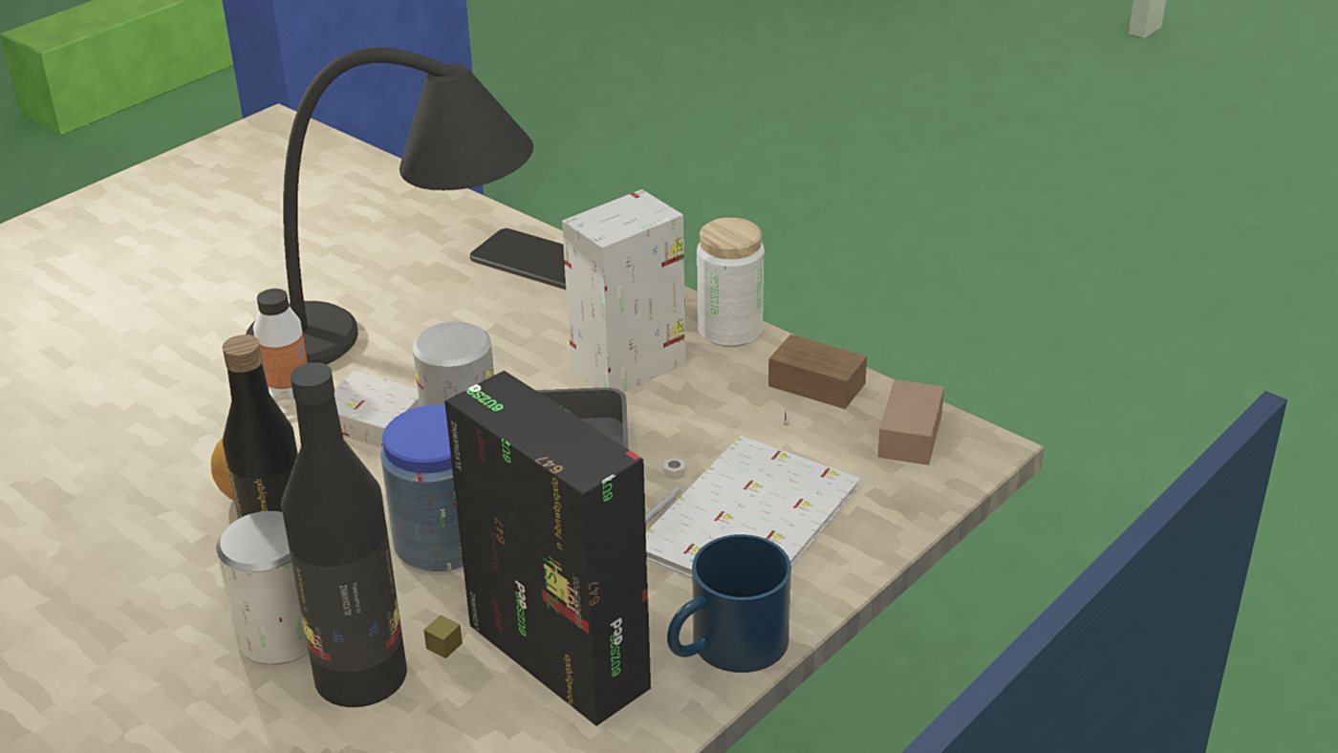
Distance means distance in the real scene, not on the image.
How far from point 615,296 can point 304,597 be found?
47.5 centimetres

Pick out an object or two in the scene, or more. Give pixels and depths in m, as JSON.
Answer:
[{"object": "jar", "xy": [730, 282], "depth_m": 1.753}, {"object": "block", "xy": [817, 371], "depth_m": 1.707}]

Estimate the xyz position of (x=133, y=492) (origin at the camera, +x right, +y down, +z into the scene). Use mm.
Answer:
(-503, 109, 1623)

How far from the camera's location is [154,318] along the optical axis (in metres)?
1.869

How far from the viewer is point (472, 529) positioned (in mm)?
1386

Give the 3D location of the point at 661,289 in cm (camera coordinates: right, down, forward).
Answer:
(-0.7, -8.6, 170.7)

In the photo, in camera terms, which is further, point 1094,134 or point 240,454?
point 1094,134

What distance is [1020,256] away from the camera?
11.430 ft

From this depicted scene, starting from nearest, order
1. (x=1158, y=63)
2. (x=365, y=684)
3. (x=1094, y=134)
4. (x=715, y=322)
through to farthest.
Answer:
(x=365, y=684) < (x=715, y=322) < (x=1094, y=134) < (x=1158, y=63)

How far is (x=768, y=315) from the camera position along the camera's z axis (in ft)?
10.894

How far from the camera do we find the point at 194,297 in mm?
1902

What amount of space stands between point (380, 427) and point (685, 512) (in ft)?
1.027

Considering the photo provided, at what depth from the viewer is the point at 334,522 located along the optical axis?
128.3cm

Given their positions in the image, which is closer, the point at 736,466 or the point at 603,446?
the point at 603,446

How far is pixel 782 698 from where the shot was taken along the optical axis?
56.09 inches

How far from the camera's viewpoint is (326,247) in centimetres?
198.7

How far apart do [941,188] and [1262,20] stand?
4.147 feet

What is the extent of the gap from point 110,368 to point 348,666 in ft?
1.931
